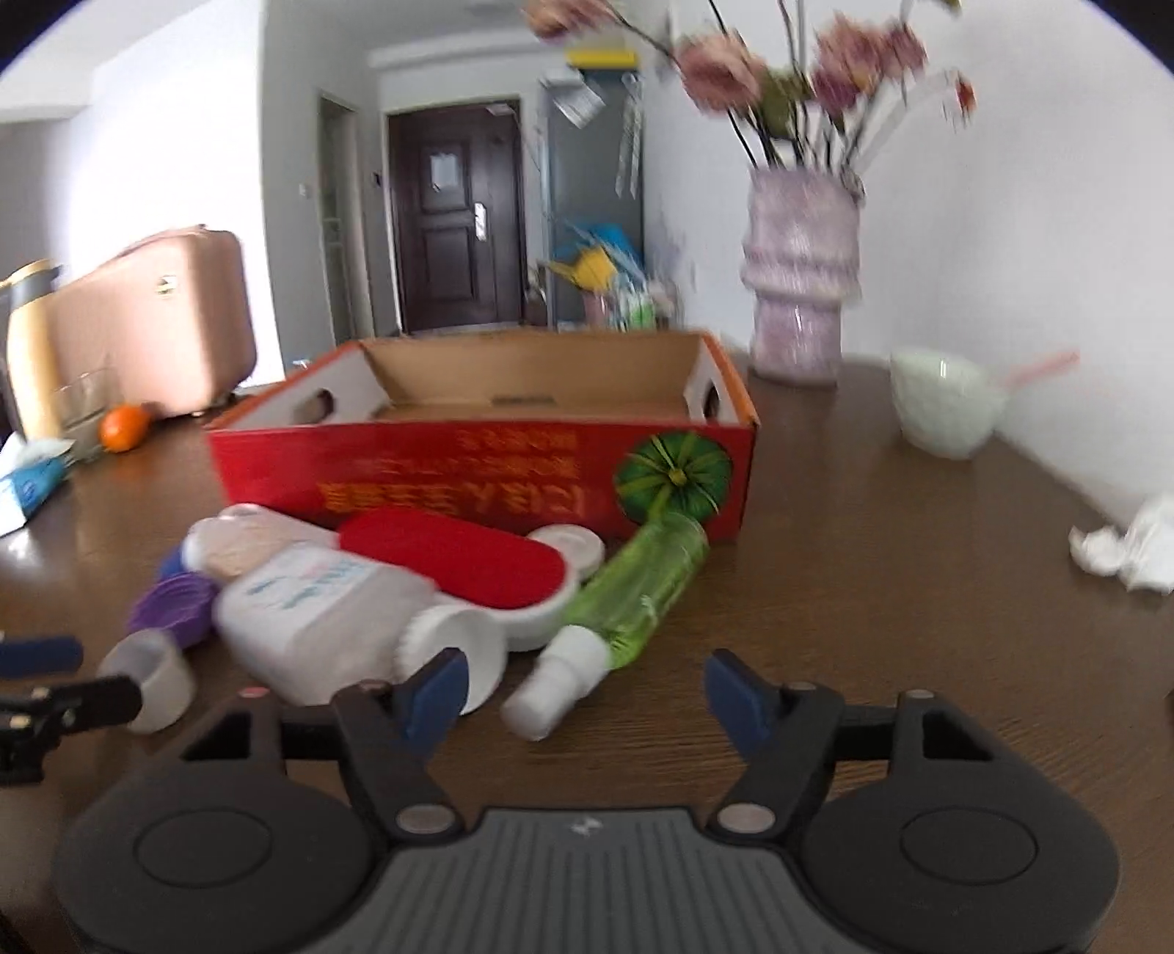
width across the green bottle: 0.032 metres.
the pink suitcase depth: 0.458 metres.
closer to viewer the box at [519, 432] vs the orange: The box.
